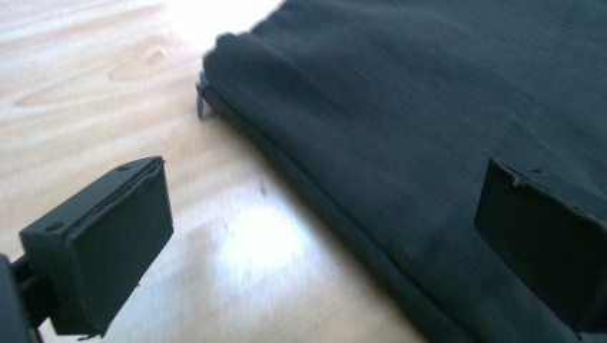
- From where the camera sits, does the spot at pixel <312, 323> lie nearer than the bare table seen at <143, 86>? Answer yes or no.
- yes
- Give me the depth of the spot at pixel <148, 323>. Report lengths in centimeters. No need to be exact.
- 10 cm
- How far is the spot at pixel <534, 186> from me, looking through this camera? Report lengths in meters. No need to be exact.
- 0.07 m
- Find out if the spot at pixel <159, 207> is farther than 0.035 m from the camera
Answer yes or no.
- yes
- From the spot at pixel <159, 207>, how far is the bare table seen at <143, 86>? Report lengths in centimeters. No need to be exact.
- 9 cm
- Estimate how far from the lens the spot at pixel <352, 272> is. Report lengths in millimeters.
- 117 mm
